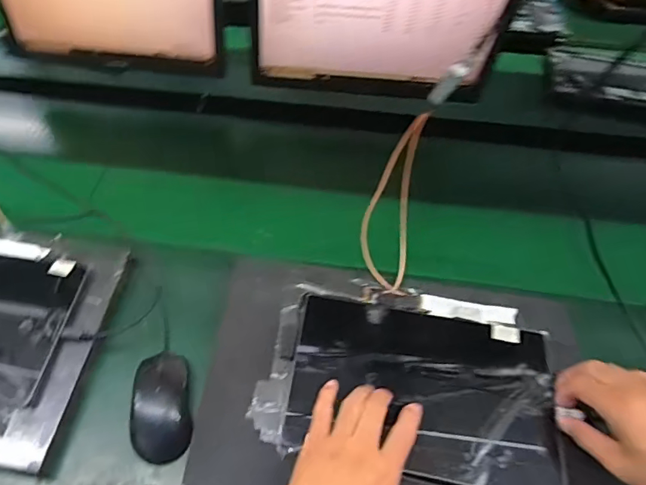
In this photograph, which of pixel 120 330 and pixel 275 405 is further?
pixel 120 330

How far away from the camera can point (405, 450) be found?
0.42 meters

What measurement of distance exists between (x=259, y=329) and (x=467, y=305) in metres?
0.24

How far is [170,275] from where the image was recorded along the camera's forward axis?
582mm

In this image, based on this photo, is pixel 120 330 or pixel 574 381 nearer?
pixel 574 381

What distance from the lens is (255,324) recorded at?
524mm

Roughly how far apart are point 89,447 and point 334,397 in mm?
252

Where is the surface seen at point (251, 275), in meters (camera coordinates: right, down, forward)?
(-0.086, 0.039, 0.549)

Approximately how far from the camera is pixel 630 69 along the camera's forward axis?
1.00m

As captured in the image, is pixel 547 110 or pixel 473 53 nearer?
pixel 473 53

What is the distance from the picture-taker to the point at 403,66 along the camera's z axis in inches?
29.77

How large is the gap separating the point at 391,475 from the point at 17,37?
2.674 feet

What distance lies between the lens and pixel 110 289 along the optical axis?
20.98 inches

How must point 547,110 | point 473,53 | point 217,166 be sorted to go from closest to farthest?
point 473,53, point 217,166, point 547,110

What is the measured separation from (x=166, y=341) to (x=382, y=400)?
0.824 feet

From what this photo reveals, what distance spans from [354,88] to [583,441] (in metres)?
0.56

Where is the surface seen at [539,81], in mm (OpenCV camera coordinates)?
(399, -305, 968)

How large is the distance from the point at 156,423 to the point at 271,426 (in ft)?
0.38

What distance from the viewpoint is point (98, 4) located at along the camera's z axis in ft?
2.26

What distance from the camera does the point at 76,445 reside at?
0.45 meters

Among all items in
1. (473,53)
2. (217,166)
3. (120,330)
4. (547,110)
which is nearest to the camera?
(473,53)

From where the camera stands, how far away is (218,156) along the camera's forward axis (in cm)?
81.7

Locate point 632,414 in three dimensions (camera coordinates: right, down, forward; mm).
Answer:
(241, 137, 418)
